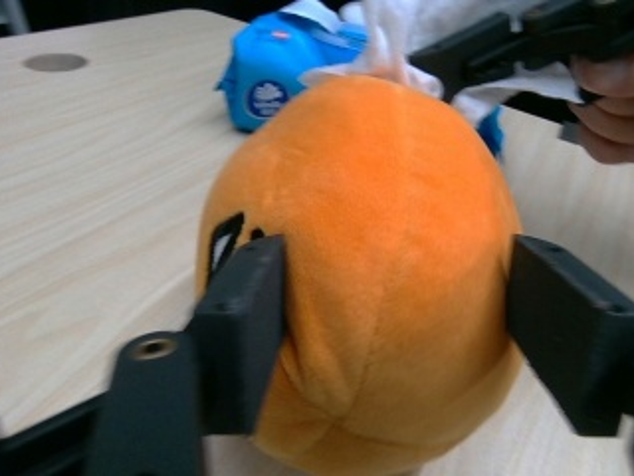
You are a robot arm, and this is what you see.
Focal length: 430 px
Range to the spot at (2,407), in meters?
0.167m
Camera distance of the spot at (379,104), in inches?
4.0in
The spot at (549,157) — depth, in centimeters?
35.7cm
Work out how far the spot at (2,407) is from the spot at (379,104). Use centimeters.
17.2cm
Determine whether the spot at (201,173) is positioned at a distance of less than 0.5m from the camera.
yes
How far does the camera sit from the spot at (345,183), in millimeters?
91mm
